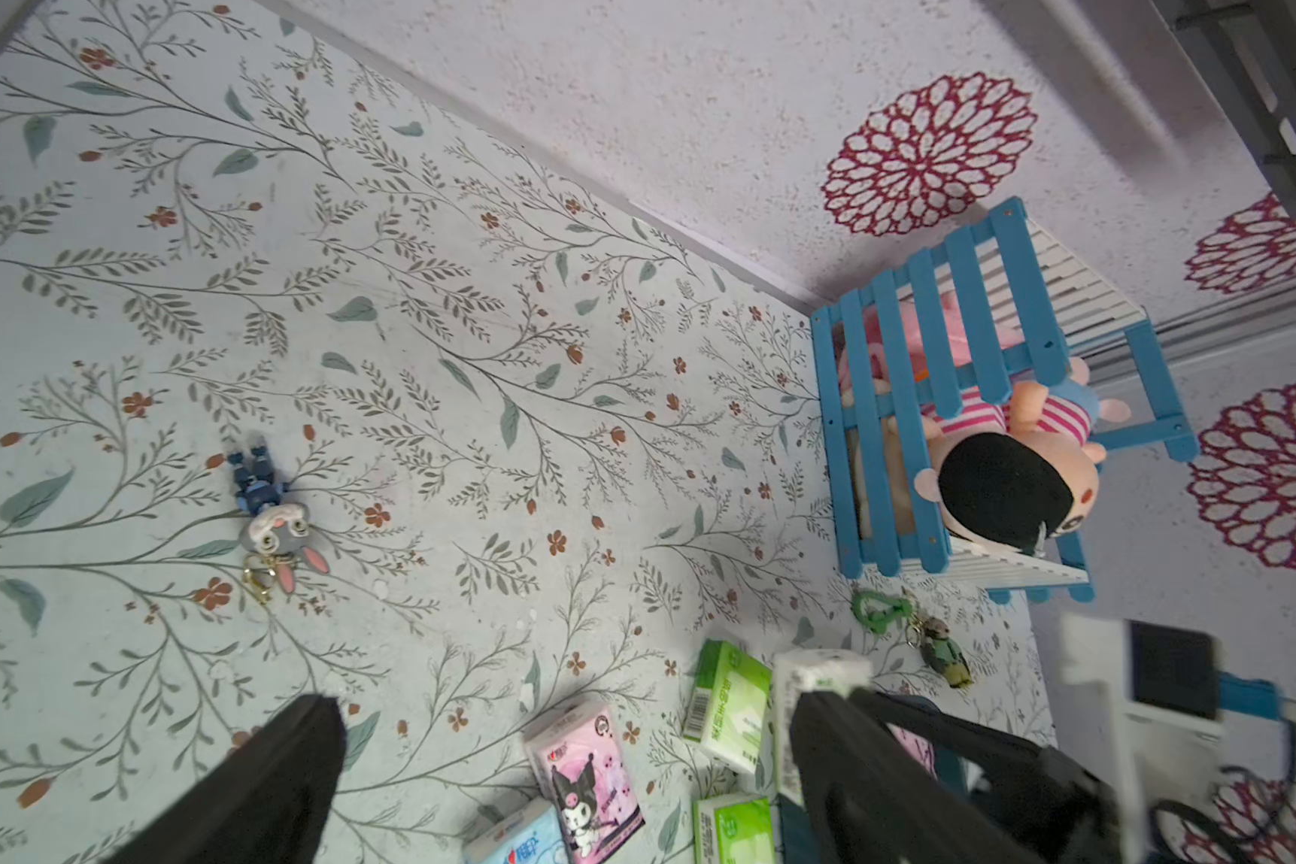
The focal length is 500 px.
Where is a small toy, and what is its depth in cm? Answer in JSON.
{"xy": [277, 533], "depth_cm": 27.2}
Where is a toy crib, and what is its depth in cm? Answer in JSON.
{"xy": [1019, 282], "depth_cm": 43.8}
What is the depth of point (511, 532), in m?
0.360
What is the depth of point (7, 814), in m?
0.211
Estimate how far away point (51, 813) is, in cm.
21.7
